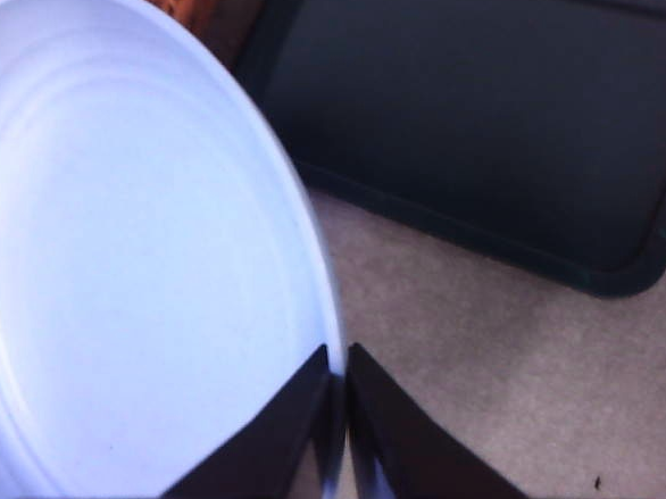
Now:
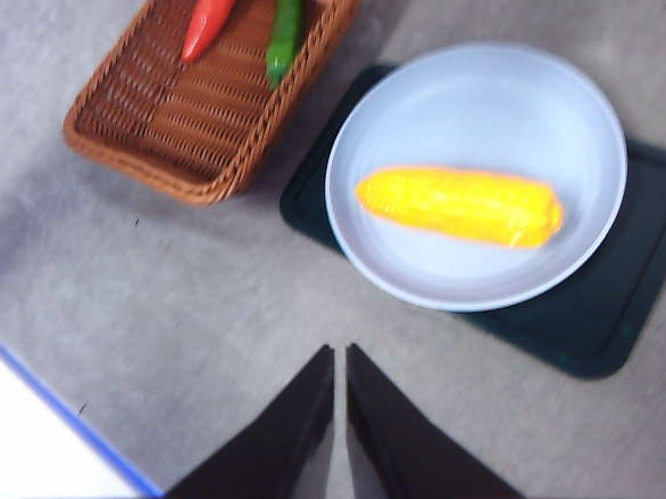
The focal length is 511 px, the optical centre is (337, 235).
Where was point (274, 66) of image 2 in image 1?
out of view
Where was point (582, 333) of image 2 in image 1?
[605, 242]
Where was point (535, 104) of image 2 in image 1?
out of view
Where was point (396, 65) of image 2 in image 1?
out of view
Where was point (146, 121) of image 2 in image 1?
hidden
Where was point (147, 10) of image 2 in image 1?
out of view
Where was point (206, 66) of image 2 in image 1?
out of view
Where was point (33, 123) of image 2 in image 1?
out of view
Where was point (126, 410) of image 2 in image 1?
hidden
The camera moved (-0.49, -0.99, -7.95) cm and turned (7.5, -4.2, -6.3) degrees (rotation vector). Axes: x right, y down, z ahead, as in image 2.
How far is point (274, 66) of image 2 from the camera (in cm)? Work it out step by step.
Same point in image 1: out of view, so can't triangulate
Depth ~ 42.2 cm
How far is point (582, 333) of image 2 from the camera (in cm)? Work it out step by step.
Same point in image 1: (605, 242)
Lens distortion: small
Without the rotation = (605, 242) rotated by (-7.5, 4.2, 6.3) degrees = (653, 344)
Shift in x = 653 - 582 = 71 px
Pixels from centre = 653 - 337 = 316 px
Depth = (focal length * move right - pixels from centre * move ahead) / shift = (511 * (-0.49) - 316 * (-7.95)) / 71 = (-250.39 - (-2512.2)) / 71 = 2261.81 / 71 = 31.9 cm
